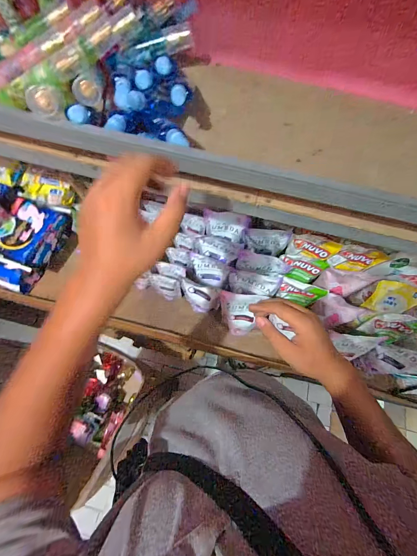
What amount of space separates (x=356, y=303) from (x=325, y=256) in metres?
0.231

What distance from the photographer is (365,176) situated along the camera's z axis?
24.27 inches

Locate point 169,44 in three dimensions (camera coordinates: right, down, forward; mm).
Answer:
(-69, -428, 466)

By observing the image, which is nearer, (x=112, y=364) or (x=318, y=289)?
(x=318, y=289)

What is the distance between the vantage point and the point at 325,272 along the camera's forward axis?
0.690 meters

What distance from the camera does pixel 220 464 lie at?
27.9 centimetres

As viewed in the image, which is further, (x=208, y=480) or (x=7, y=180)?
(x=7, y=180)

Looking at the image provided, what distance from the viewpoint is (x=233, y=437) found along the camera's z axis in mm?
307

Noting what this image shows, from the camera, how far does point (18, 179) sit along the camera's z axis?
30.42 inches

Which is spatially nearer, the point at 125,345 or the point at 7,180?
the point at 7,180

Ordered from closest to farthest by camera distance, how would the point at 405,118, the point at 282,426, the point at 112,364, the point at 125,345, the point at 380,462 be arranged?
the point at 282,426
the point at 380,462
the point at 405,118
the point at 112,364
the point at 125,345

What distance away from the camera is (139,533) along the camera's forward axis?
0.713 feet

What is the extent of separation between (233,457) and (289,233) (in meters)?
0.541

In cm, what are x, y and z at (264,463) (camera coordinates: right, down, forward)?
(5.6, 18.3, 25.0)

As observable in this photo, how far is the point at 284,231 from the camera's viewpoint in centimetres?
67.1

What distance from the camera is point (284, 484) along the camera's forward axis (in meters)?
0.221

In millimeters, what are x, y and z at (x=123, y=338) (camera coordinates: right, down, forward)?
(-360, 260, 1129)

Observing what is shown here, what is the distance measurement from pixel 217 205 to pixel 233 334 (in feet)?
1.207

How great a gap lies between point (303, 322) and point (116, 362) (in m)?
0.801

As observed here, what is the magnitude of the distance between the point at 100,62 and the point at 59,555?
0.642 metres

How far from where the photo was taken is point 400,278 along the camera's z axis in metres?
0.680

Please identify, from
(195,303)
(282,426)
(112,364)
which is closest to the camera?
(282,426)

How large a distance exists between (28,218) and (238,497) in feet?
2.685
